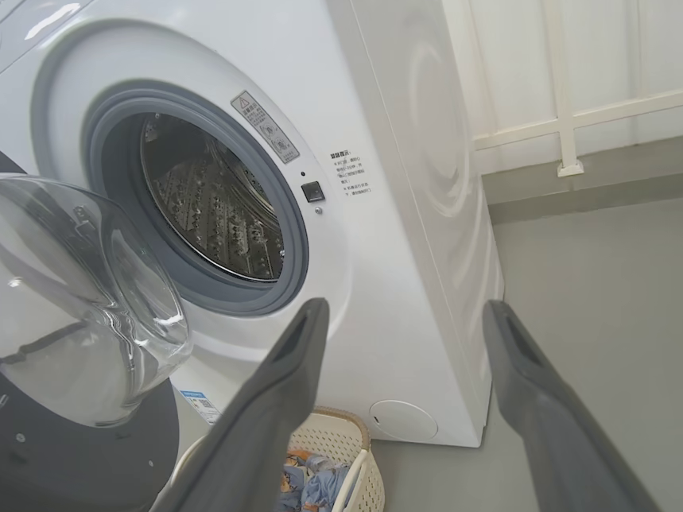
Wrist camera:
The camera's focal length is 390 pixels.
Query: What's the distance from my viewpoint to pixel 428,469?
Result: 59 cm
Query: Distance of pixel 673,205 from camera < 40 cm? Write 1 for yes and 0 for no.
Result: 0
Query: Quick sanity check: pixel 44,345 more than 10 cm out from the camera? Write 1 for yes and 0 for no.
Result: 1
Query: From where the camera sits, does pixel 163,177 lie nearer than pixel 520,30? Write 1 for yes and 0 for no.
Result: 1
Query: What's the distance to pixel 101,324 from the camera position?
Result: 39 cm
